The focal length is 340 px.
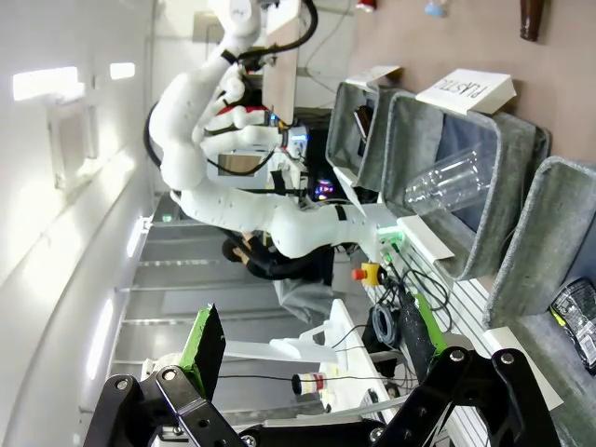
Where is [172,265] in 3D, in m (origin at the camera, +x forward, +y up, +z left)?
(4.703, -0.464, 1.727)

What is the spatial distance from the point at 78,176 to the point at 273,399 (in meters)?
2.824

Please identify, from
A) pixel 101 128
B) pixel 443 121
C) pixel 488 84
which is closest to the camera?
pixel 488 84

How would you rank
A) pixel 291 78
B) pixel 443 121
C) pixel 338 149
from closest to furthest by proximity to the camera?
pixel 443 121, pixel 338 149, pixel 291 78

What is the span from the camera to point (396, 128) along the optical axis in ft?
1.754

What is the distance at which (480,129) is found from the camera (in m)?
0.434

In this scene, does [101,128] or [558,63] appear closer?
[558,63]

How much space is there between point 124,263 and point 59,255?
1826 millimetres

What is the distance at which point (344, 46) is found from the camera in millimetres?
1714

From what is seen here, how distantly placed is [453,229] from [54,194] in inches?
115.15

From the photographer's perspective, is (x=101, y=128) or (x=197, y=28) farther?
(x=197, y=28)

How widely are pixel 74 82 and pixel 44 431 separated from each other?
308.6 centimetres

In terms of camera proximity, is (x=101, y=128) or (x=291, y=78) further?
(x=101, y=128)

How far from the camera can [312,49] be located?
66.70 inches

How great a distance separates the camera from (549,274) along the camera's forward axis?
1.006 ft

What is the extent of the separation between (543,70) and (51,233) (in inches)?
117.98

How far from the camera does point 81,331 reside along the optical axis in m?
2.646

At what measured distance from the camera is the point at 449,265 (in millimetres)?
435

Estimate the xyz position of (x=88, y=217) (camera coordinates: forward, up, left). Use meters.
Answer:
(3.053, 0.167, 2.079)

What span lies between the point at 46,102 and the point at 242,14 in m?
2.513

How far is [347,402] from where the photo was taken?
41.62 inches

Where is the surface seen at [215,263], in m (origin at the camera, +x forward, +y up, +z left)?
(4.886, -0.430, 1.122)

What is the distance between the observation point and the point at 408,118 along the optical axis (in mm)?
526
